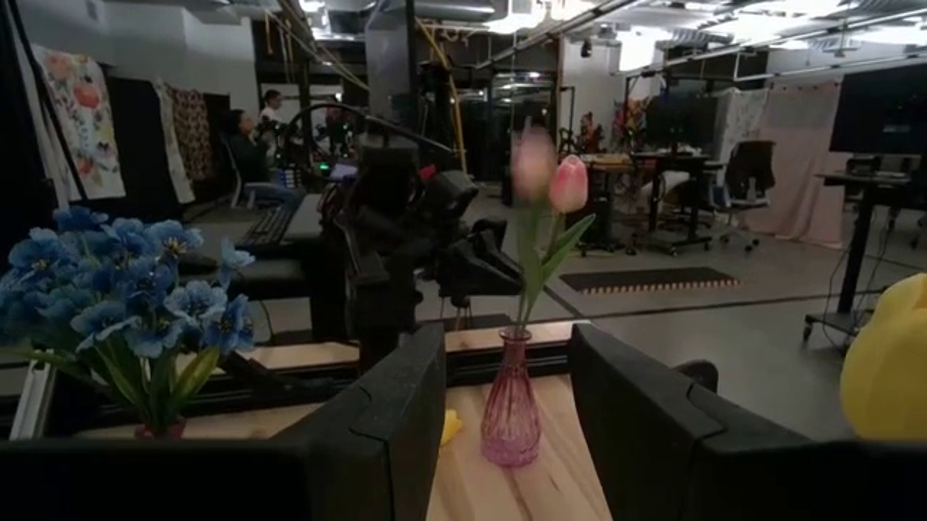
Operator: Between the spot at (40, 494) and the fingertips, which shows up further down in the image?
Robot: The spot at (40, 494) is further down in the image.
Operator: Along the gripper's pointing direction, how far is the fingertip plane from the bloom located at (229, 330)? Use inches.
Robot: That'd be 6.3 in.
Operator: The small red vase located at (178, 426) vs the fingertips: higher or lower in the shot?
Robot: In the shot, the small red vase located at (178, 426) appears lower than the fingertips.
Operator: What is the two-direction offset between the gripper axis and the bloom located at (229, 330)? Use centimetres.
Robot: To center the bloom located at (229, 330) on the tool axis, the gripper moves 15.8 cm left and 8.5 cm down.
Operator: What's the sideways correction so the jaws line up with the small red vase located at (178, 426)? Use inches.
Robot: For the small red vase located at (178, 426): 9.9 in left.
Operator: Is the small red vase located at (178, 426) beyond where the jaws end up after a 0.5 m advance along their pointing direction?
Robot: No.
